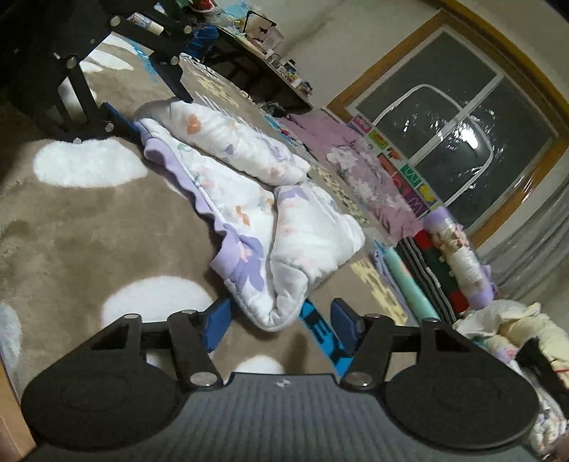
From the viewpoint of this photo, the point at (x=255, y=21) is 1.44m away.
Of the point at (x=366, y=156) and the point at (x=101, y=227), the one in front from the camera's view is the point at (x=101, y=227).
The front-to-back separation from the point at (x=476, y=287) back to the point at (x=483, y=238) is 1.10m.
The 3D distance between the point at (x=101, y=227) and the point at (x=483, y=238) comes to 2.08m.
